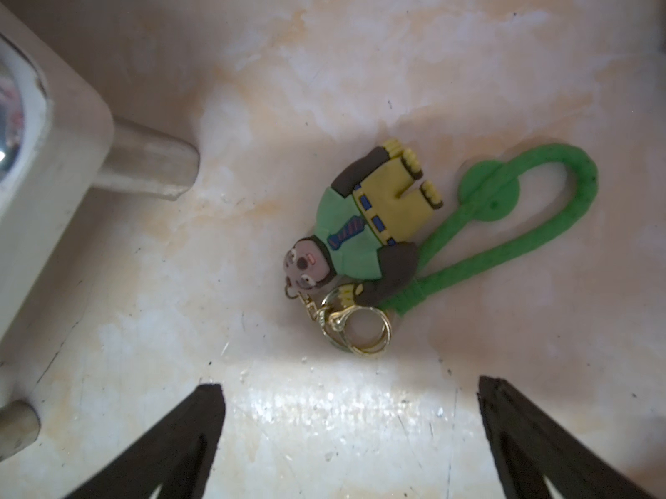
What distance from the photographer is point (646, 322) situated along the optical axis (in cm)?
9.9

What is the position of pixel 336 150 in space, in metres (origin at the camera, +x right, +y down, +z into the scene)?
(0.002, -0.040, 0.121)

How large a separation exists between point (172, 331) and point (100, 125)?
9.4cm

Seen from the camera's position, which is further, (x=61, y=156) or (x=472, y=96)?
(x=472, y=96)

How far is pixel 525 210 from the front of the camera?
0.347ft

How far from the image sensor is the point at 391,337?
4.54 inches

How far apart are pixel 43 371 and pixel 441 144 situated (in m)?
0.229

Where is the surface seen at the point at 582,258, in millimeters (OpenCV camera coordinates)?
(97, 3, 103)

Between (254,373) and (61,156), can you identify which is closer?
(61,156)

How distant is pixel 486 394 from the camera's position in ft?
0.301

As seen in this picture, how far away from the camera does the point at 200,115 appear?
0.133 meters

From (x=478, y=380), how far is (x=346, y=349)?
5.6cm

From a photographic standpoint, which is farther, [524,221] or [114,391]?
[114,391]

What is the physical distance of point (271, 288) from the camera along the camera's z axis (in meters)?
0.131

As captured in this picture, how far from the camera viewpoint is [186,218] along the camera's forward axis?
138 millimetres

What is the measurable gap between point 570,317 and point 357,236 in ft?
0.293

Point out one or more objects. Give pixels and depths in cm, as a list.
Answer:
- keychain (362, 233): 10.0 cm

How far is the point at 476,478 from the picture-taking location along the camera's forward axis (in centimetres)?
11.6
